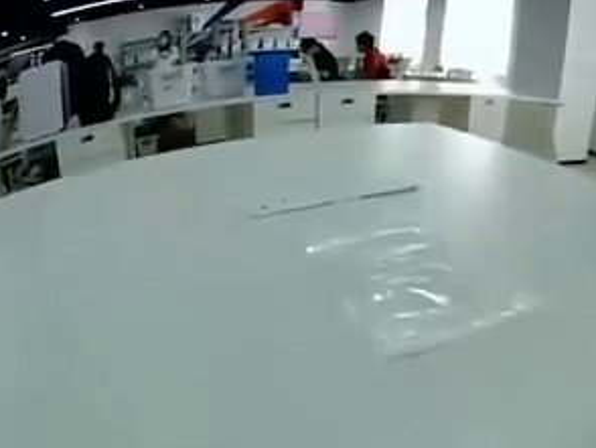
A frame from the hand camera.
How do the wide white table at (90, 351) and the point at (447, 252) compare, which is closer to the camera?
wide white table at (90, 351)
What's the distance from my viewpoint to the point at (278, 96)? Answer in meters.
2.59
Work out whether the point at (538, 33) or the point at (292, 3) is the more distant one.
point at (292, 3)
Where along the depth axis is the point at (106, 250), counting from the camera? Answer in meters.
0.57
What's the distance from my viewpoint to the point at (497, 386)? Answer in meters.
0.27
